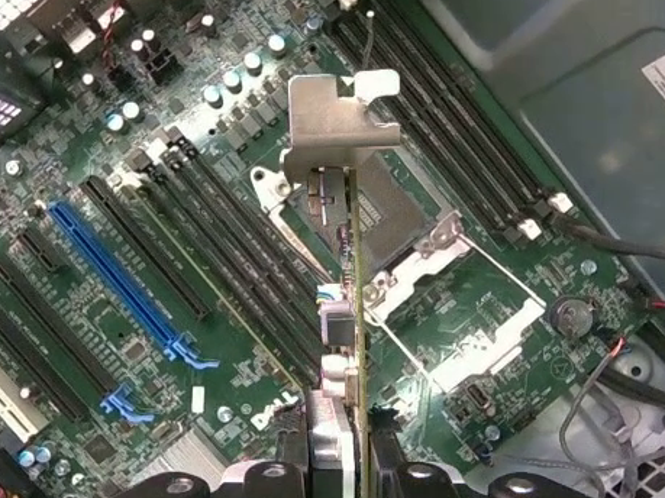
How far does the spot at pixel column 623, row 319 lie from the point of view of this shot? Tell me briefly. It's about 12.1 inches away.
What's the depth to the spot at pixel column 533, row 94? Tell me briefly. Close to 10.7 inches.
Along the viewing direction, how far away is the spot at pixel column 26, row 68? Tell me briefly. Approximately 10.5 inches.
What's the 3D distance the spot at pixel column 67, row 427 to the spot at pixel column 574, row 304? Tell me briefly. Just about 10.6 inches.
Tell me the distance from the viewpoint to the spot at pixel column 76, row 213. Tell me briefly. It's 11.1 inches away.
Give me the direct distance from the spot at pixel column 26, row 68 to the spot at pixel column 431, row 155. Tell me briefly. Roughly 8.0 inches.
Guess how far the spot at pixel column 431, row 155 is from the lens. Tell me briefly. It's about 11.6 inches away.
